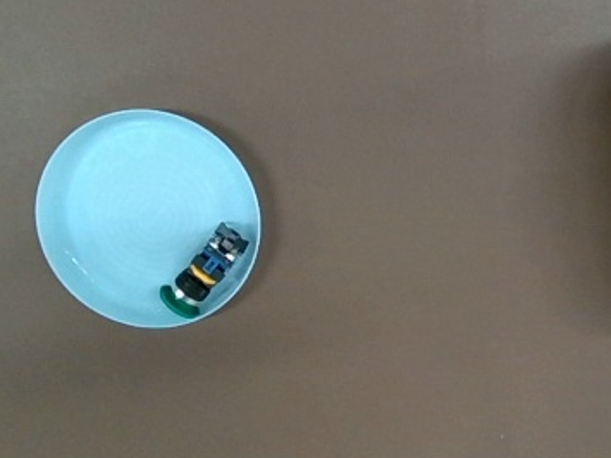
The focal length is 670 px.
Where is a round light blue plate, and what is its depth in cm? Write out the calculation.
Position in the image: (140, 188)
Edges: (37, 219), (259, 219)
Size in the image = 259 − 37 = 222 px
Actual size ≈ 18.7 cm
Depth = focal length × actual size / size in the image = 670 × 18.7 / 222 = 56.4 cm
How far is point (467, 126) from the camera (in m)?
0.559
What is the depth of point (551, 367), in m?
0.604
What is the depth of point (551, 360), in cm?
60.3
